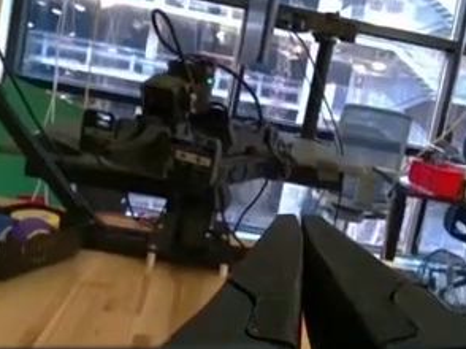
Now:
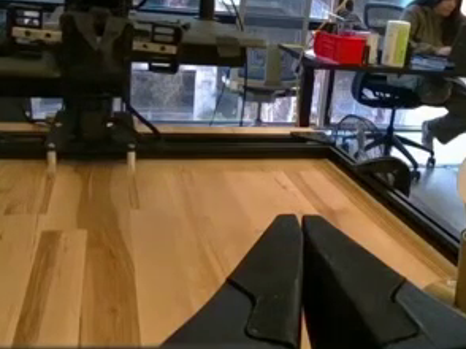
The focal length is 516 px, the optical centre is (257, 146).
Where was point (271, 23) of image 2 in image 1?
[368, 143]
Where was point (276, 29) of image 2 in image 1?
[372, 150]
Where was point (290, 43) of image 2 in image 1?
[384, 167]
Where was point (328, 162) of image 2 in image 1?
hidden
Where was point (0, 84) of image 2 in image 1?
[114, 179]
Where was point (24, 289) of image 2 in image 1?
out of view
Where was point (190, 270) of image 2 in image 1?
out of view
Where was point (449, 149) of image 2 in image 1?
out of view
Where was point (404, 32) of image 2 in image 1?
out of view
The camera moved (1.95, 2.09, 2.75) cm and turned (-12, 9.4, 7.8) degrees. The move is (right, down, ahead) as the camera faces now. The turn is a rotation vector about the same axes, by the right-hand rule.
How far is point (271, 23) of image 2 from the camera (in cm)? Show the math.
Match in image 1: (368, 143)
Lens distortion: small
Without the rotation = (368, 143) rotated by (12, -9.4, -7.8) degrees = (275, 25)
Disparity in x = 275 − 271 = 4 px, too small to triangulate
Depth ≈ 322.6 cm
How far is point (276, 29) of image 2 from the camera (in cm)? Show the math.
Match in image 1: (372, 150)
Lens distortion: small
Without the rotation = (372, 150) rotated by (12, -9.4, -7.8) degrees = (279, 32)
Disparity in x = 279 − 276 = 3 px, too small to triangulate
Depth ≈ 324.8 cm
